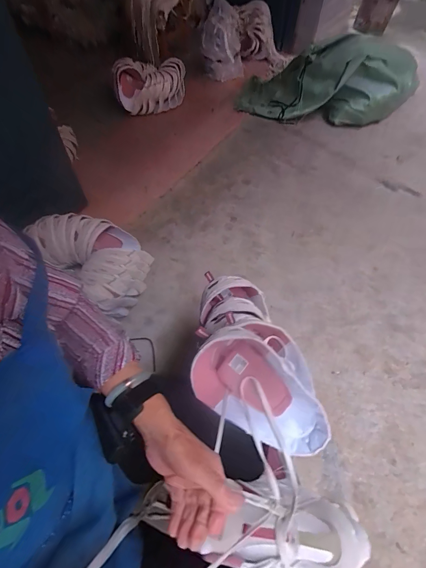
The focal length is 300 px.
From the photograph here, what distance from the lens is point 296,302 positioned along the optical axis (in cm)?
101.9

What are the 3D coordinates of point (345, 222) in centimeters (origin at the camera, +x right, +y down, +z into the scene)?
(54.7, -25.6, 122.7)

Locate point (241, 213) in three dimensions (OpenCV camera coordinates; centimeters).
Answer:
(11.8, -28.9, 122.9)

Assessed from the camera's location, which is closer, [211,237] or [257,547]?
[257,547]

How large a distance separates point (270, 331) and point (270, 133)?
1345 millimetres

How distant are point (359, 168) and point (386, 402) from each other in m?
1.116

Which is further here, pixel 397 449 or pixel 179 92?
pixel 179 92

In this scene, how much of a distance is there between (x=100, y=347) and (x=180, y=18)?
227.4 centimetres

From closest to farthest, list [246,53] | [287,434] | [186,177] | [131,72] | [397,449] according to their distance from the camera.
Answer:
[287,434], [397,449], [186,177], [131,72], [246,53]

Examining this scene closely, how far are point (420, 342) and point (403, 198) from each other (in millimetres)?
720

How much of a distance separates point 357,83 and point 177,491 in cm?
192.0

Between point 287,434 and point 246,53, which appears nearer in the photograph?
point 287,434

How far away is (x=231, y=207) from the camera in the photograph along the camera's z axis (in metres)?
1.269

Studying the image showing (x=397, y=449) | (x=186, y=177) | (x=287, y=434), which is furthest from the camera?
(x=186, y=177)

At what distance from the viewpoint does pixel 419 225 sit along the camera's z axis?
1.265 metres

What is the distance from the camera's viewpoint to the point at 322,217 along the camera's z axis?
1244 millimetres

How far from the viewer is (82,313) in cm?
37.8

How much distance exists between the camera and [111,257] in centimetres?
86.3

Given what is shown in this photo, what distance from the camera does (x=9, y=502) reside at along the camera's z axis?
267 millimetres

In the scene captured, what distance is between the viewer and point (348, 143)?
5.042 ft

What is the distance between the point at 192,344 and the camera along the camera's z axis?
88.4 cm

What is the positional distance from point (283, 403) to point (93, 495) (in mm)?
294

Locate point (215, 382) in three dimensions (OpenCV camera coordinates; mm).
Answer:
(5, 168, 508)
